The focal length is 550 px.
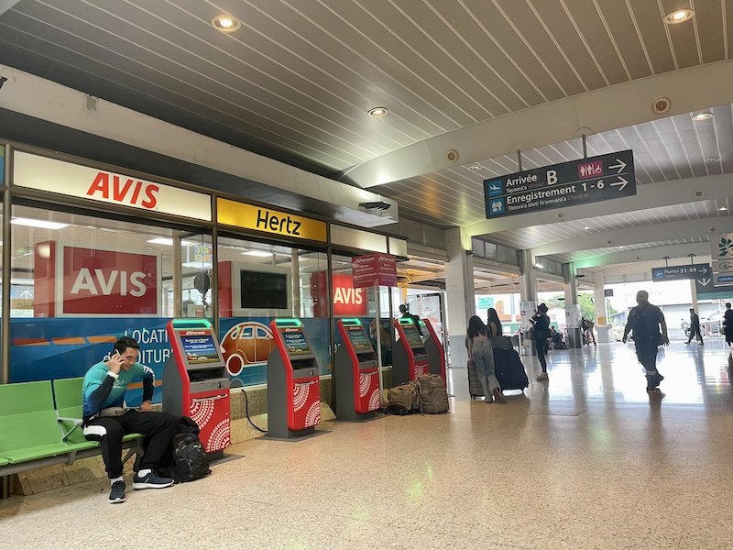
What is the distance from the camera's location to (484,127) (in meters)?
6.66

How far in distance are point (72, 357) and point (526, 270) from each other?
14.8 metres

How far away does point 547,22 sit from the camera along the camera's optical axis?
4.54m

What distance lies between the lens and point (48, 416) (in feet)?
13.6

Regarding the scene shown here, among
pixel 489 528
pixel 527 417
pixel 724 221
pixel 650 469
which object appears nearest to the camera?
pixel 489 528

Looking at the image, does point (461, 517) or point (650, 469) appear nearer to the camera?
point (461, 517)

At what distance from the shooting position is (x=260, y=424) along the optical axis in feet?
20.6

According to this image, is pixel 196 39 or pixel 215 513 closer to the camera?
pixel 215 513

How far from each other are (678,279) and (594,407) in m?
17.5

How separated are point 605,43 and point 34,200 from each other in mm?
5128

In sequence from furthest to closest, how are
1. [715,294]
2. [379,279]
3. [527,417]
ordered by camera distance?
[715,294], [379,279], [527,417]

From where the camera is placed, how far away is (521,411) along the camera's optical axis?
22.5ft

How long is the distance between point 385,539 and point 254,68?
4.04 m

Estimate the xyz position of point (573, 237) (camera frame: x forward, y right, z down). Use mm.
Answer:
(16547, 6233, -1119)

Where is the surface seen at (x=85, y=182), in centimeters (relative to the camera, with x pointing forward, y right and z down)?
(486, -249, -82)

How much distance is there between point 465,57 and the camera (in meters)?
5.02

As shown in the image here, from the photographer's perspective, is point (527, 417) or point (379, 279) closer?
point (527, 417)

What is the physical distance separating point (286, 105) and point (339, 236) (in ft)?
8.44

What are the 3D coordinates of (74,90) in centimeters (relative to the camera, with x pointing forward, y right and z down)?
(453, -241, -153)

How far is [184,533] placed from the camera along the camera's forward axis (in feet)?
10.2

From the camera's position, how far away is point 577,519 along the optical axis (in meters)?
3.02

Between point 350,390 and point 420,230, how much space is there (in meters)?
5.96

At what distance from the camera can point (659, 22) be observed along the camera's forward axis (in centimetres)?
459
